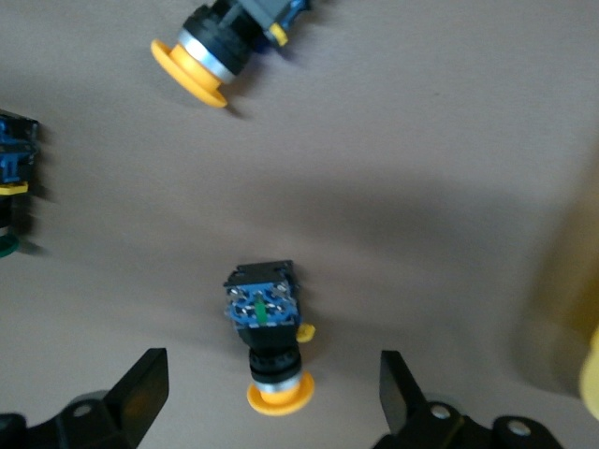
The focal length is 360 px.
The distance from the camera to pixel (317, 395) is 229 millimetres.
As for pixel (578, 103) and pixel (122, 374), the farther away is pixel (122, 374).
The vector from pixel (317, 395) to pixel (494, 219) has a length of 149 millimetres.
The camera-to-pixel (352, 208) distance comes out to 192 millimetres.
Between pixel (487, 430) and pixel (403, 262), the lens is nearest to pixel (487, 430).
